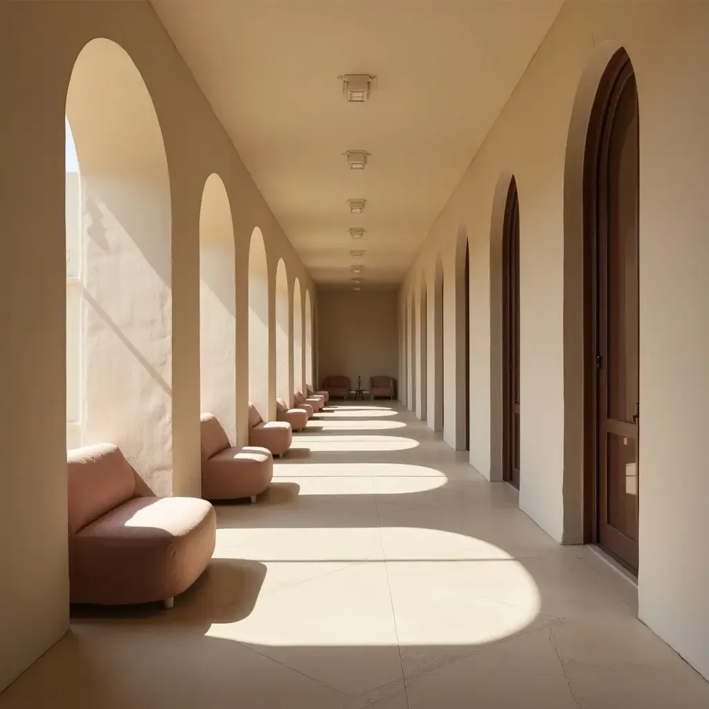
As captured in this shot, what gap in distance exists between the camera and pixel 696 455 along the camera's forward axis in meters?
3.15

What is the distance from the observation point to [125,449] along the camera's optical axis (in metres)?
5.46

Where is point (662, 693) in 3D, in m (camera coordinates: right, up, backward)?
(1.22, -1.35, -2.92)

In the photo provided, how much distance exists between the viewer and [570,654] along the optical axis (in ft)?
10.9

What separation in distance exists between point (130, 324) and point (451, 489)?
376 centimetres

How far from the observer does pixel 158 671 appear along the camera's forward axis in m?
3.17

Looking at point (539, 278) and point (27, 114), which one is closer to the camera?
point (27, 114)

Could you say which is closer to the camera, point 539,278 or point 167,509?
point 167,509

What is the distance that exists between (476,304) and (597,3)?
4.70 metres

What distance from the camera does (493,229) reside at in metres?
8.04

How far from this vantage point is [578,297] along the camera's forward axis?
5.30 meters

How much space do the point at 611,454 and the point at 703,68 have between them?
8.91ft

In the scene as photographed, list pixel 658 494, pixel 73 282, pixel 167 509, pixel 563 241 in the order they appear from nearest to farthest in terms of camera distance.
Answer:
pixel 658 494 < pixel 167 509 < pixel 563 241 < pixel 73 282

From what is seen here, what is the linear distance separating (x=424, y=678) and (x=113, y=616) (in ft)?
5.79

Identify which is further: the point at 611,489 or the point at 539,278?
the point at 539,278

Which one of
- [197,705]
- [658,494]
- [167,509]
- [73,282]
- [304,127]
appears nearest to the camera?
[197,705]

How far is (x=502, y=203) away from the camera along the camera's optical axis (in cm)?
788

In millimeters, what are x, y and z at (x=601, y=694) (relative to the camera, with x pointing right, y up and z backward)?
(986, -1357, -2932)

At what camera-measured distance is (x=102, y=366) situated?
5410mm

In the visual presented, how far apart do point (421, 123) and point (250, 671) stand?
598 centimetres

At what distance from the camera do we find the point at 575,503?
17.4 feet

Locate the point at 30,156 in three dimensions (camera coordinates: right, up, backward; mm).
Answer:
(-1427, 871, -3234)

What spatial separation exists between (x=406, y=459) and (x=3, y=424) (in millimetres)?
7354
